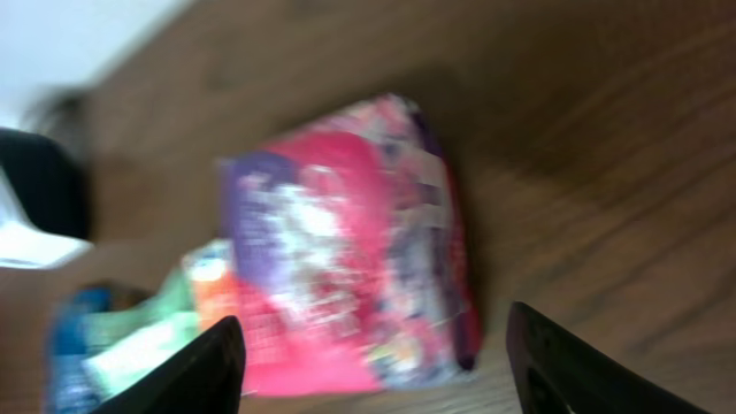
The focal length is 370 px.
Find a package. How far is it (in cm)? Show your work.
Position in the image: (340, 263)
Endpoints: (292, 132), (362, 391)
Apparent span = sqrt((362 - 292)^2 + (391 - 132)^2) = 268 px
Physical span ≈ 12.7 cm
Depth = focal length * physical span / apparent span = 370 * 12.7 / 268 = 17.5 cm
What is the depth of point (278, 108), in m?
0.265
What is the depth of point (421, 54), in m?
0.219
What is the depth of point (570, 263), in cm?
17.5
